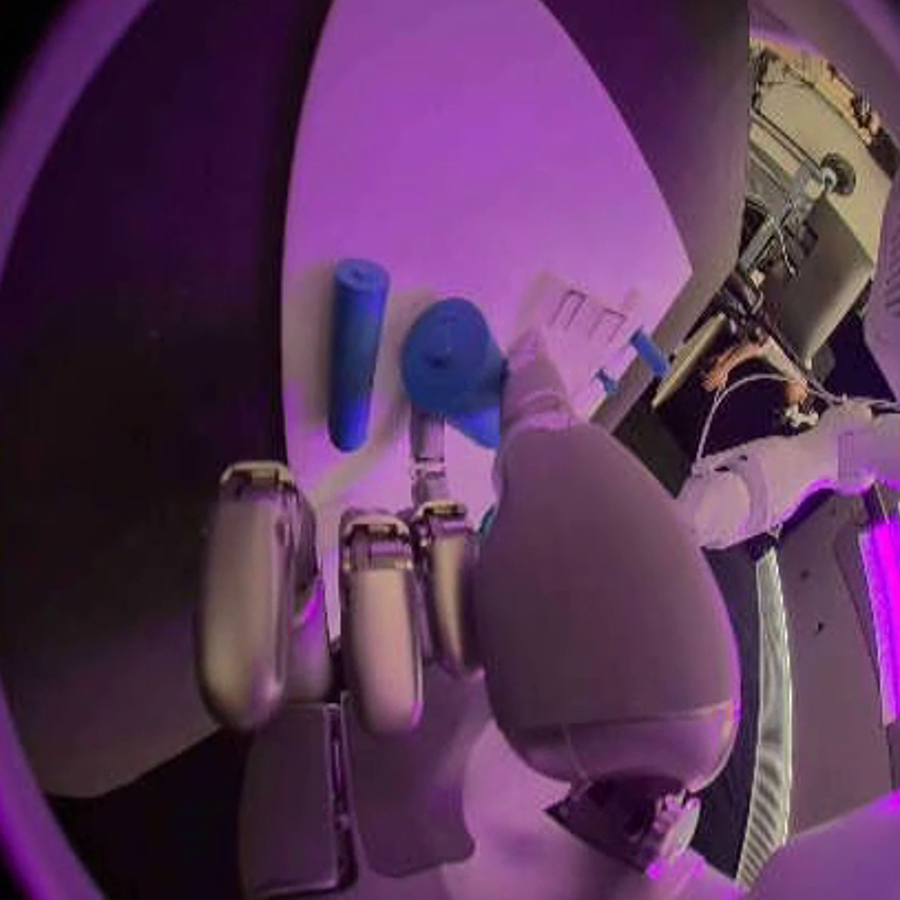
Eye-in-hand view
Q: Check whether the camera can see a blue cylinder. Yes or no?
A: Yes.
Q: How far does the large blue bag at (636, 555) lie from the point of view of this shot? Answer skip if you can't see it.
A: skip
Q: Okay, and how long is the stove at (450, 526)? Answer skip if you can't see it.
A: skip
